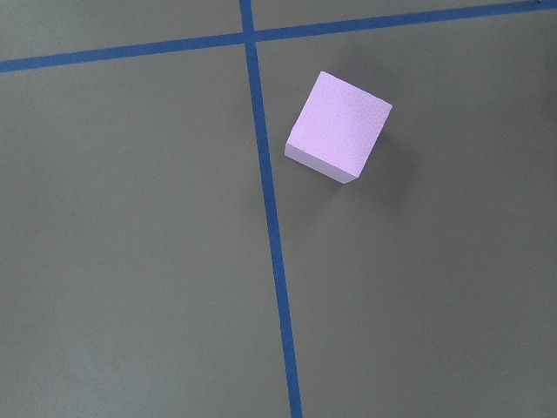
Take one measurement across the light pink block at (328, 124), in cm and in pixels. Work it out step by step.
Physical size ≈ 5.9 cm
Endpoints: (301, 111), (372, 146)
Apparent size = √((372 − 301)² + (146 − 111)²) = 79 px
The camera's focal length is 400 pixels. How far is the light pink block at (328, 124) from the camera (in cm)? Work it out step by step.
Distance = focal length × physical size / apparent size = 400 × 5.9 / 79 = 29.9 cm
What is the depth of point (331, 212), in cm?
36.7
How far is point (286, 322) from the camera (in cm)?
36.6
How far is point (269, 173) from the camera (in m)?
0.365
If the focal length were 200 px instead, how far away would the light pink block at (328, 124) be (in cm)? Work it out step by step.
Distance = focal length × physical size / apparent size = 200 × 5.9 / 79 = 14.9 cm
